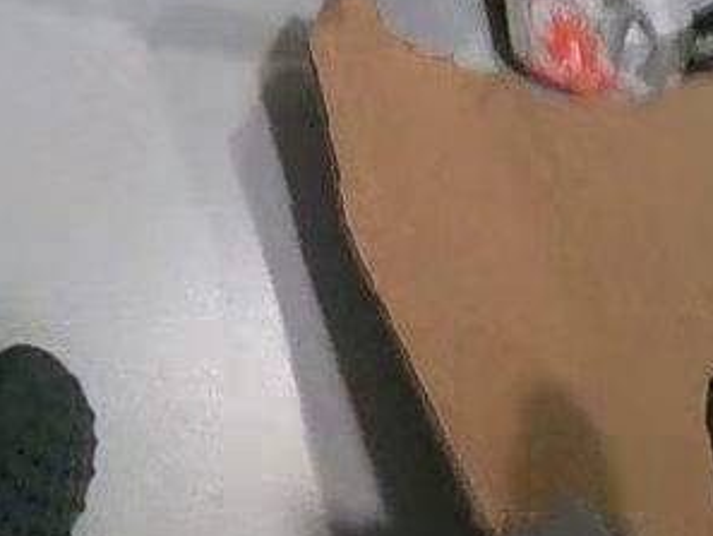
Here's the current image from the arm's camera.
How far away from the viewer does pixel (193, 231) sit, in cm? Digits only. 13.2
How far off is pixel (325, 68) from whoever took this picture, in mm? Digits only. 146
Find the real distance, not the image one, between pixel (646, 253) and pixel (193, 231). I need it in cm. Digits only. 8.2
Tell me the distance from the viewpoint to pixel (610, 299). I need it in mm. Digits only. 160
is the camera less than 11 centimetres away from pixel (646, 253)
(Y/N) N
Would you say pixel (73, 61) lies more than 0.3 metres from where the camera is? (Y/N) N
